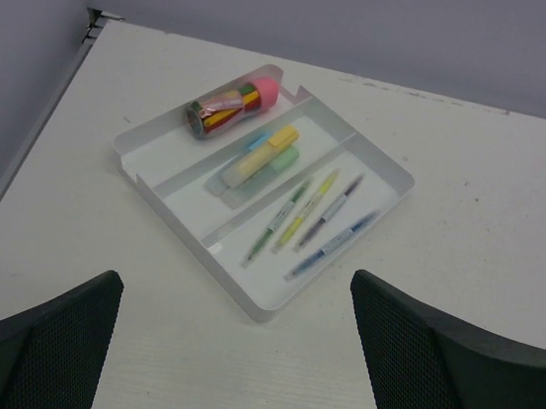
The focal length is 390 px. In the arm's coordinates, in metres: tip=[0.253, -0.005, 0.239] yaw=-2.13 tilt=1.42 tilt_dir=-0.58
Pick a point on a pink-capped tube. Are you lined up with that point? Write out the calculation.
Pink-capped tube: at (232, 104)
Where the gripper would land if it went straight down: (206, 404)
Gap right in the image ≈ 0.008 m
Gap up in the image ≈ 0.333 m
Image right, in the arm's axes = (cos(yaw), sin(yaw)) = (cos(-2.13), sin(-2.13)) = (-0.531, -0.848)
Image up, in the arm's axes = (-sin(yaw), cos(yaw)) = (0.848, -0.531)
Move = gap right × image right + gap up × image up = 0.008 × (-0.531, -0.848) + 0.333 × (0.848, -0.531) = (0.278, -0.184) m
New position = tip + move = (0.253, -0.005) + (0.278, -0.184) = (0.531, -0.189) m
Distance to move = √(0.278² + (-0.184)²) = 0.333 m
Lined up (within 0.02 m)? 0.333 ≥ 0.02, so no
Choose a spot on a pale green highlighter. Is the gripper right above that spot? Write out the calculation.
Pale green highlighter: at (261, 174)
Where the gripper would land if it went straight down: (206, 404)
Gap right in the image ≈ 0.047 m
Gap up in the image ≈ 0.249 m
Image right, in the arm's axes = (cos(yaw), sin(yaw)) = (cos(-2.13), sin(-2.13)) = (-0.531, -0.848)
Image up, in the arm's axes = (-sin(yaw), cos(yaw)) = (0.848, -0.531)
Move = gap right × image right + gap up × image up = 0.047 × (-0.531, -0.848) + 0.249 × (0.848, -0.531) = (0.186, -0.172) m
New position = tip + move = (0.253, -0.005) + (0.186, -0.172) = (0.439, -0.177) m
Distance to move = √(0.186² + (-0.172)²) = 0.253 m
Lined up (within 0.02 m)? 0.253 ≥ 0.02, so no
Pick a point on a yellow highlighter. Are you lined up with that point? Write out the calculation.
Yellow highlighter: at (265, 151)
Where the gripper would land if it went straight down: (206, 404)
Gap right in the image ≈ 0.049 m
Gap up in the image ≈ 0.270 m
Image right, in the arm's axes = (cos(yaw), sin(yaw)) = (cos(-2.13), sin(-2.13)) = (-0.531, -0.848)
Image up, in the arm's axes = (-sin(yaw), cos(yaw)) = (0.848, -0.531)
Move = gap right × image right + gap up × image up = 0.049 × (-0.531, -0.848) + 0.270 × (0.848, -0.531) = (0.203, -0.185) m
New position = tip + move = (0.253, -0.005) + (0.203, -0.185) = (0.456, -0.190) m
Distance to move = √(0.203² + (-0.185)²) = 0.275 m
Lined up (within 0.02 m)? 0.275 ≥ 0.02, so no
